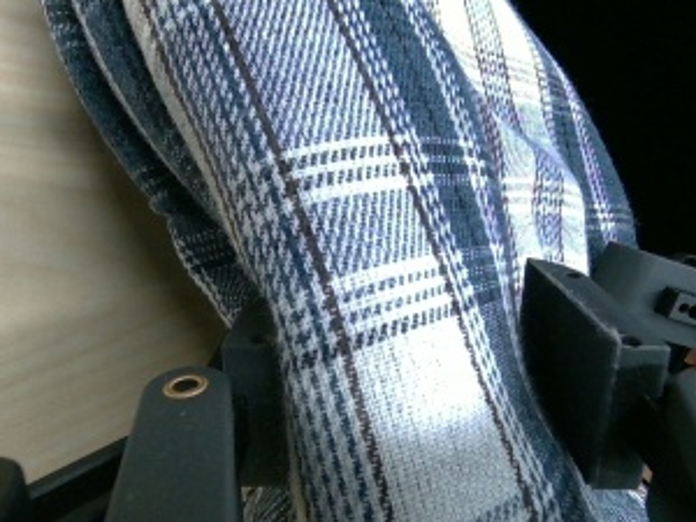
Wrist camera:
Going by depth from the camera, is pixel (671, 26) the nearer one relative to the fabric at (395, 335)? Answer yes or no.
No
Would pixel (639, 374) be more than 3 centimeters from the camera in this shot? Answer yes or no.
Yes
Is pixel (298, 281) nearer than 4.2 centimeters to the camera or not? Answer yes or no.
No
